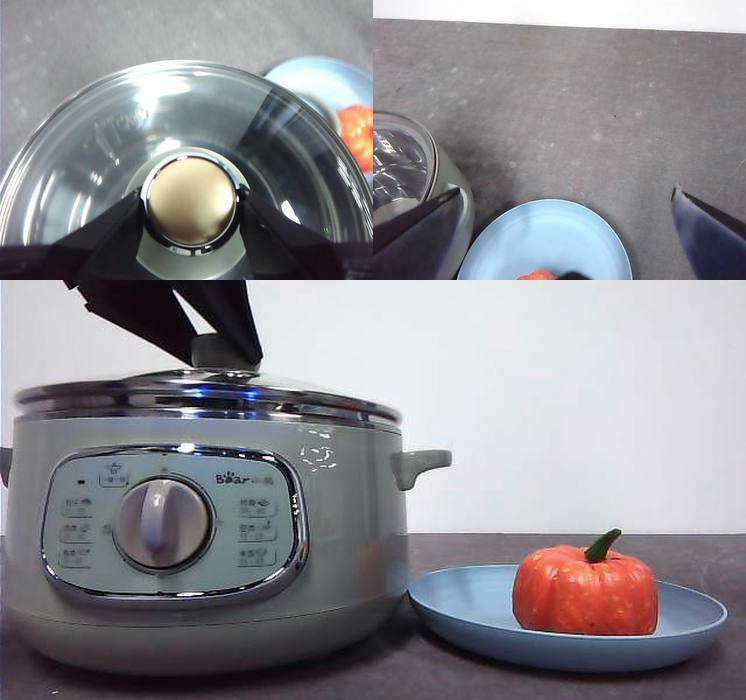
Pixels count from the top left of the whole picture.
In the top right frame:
From where this photo was taken, how far away is the plate at (x=549, y=239)? A rough figure will do. Spell it out.
Thirty-nine centimetres.

What's farther from the viewpoint: the lid at (x=384, y=152) or the spot at (x=722, y=121)?
The spot at (x=722, y=121).

which is deeper the spot at (x=419, y=207) or the spot at (x=701, y=138)
The spot at (x=701, y=138).

Need the closer of the spot at (x=533, y=9) and the spot at (x=630, y=143) to the camera.
The spot at (x=630, y=143).

What is the true 3D distance from the lid at (x=384, y=152) to the plate at (x=549, y=239)? A rough figure will do. Spell it out.
Twenty-four centimetres.

